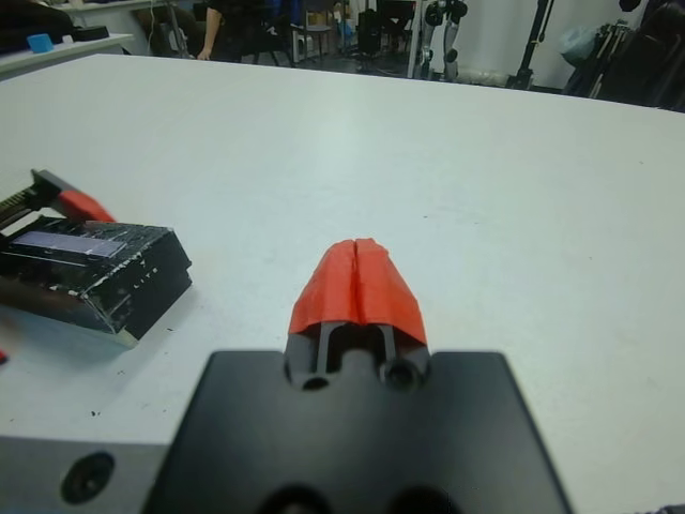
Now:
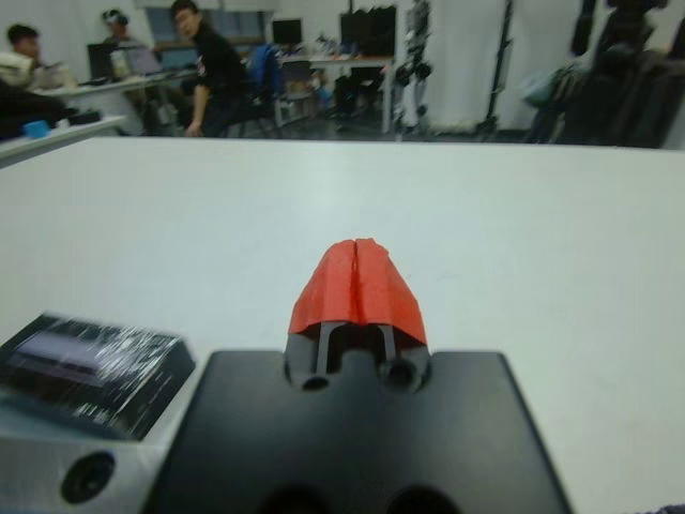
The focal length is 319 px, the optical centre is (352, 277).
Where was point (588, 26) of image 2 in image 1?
out of view
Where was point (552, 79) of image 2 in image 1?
[596, 35]
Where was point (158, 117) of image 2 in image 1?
[168, 42]
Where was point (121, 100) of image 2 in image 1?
[128, 19]
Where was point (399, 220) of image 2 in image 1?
[422, 163]
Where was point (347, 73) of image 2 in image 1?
[373, 6]
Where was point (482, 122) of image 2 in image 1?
[515, 75]
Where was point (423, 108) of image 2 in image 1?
[453, 53]
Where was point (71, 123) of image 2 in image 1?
[74, 40]
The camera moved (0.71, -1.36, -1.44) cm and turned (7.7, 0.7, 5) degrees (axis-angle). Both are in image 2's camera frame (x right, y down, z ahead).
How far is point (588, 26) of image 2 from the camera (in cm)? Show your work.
In image 1: out of view, so can't triangulate
Depth ≈ 157.2 cm
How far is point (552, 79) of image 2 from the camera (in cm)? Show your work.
In image 1: (596, 35)
Lens distortion: too large to triangulate
Depth ≈ 258.3 cm
